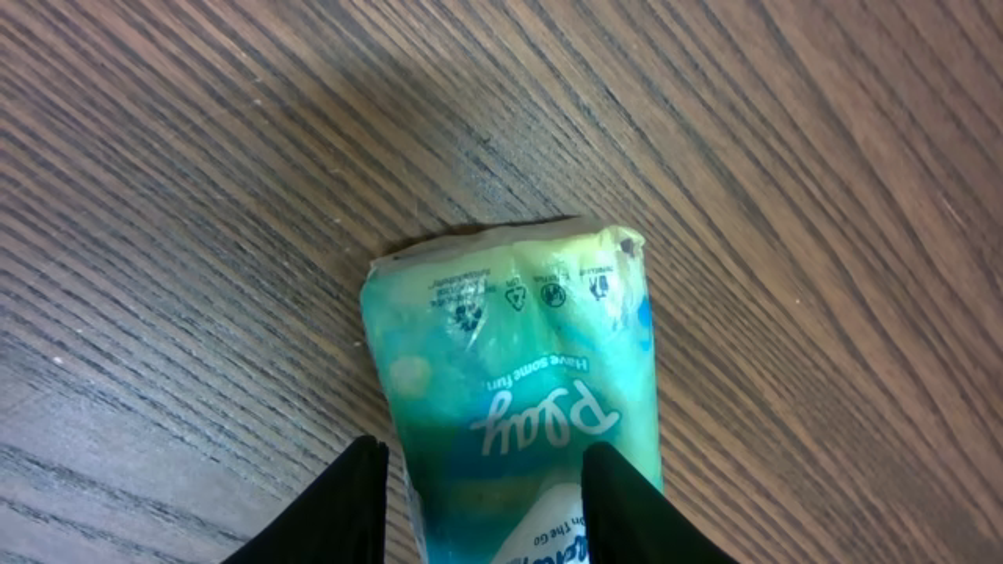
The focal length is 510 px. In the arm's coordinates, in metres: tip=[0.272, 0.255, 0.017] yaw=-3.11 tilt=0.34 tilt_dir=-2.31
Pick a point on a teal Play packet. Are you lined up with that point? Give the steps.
Teal Play packet: at (510, 376)
Spot straight below the gripper: (495, 466)
Offset right in the picture ≈ 0.002 m
Offset up in the picture ≈ 0.018 m
Picture right, in the arm's axes = (cos(yaw), sin(yaw)) = (cos(-3.11), sin(-3.11)) = (-1.000, -0.032)
Picture up, in the arm's axes = (-sin(yaw), cos(yaw)) = (0.032, -1.000)
Move = offset right × picture right + offset up × picture up = 0.002 × (-1.000, -0.032) + 0.018 × (0.032, -1.000) = (-0.001, -0.018) m
Target = tip + move = (0.272, 0.255) + (-0.001, -0.018) = (0.271, 0.237) m
Length of the move = √((-0.001)² + (-0.018)²) = 0.018 m
Lined up (within 0.02 m)? 0.018 < 0.02, so yes
